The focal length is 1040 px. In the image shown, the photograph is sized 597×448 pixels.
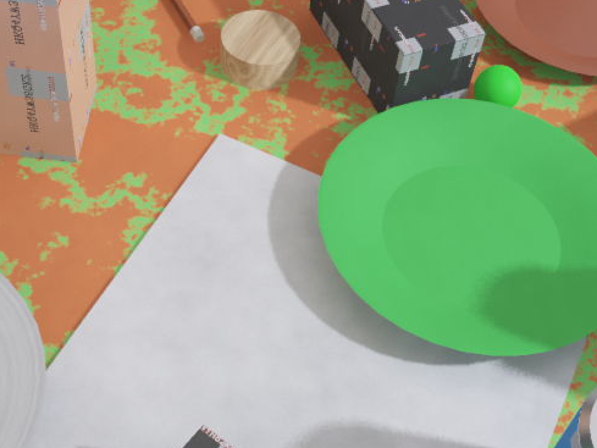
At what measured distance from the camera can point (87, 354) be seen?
0.603m

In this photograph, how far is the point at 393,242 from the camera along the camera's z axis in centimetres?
66.9

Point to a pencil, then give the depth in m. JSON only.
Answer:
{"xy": [176, 0], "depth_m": 0.789}

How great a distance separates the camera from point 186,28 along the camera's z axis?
78.2cm

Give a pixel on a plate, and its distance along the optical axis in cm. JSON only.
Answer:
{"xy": [585, 0], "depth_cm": 83.8}

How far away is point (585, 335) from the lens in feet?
2.016

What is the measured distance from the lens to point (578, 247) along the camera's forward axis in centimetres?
67.5

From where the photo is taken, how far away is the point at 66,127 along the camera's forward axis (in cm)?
66.6
